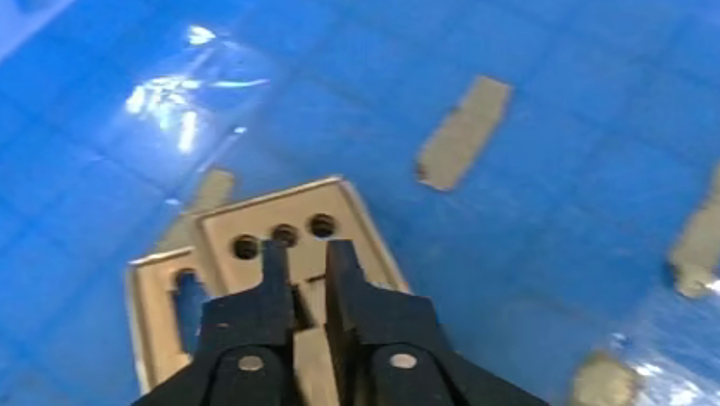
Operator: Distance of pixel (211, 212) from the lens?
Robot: about 18.8 cm
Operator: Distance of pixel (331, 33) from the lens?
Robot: about 24.6 cm
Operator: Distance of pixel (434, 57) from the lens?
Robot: about 23.9 cm
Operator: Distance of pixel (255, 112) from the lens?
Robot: about 22.7 cm
